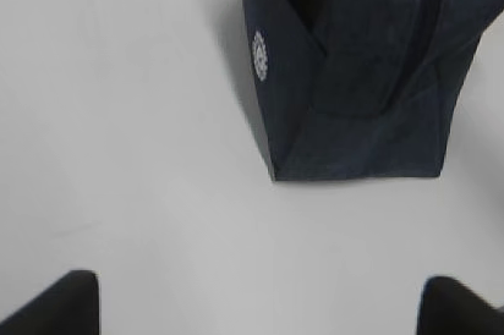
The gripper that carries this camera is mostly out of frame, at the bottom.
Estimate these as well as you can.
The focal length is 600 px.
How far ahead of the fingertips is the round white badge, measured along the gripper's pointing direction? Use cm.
32.8
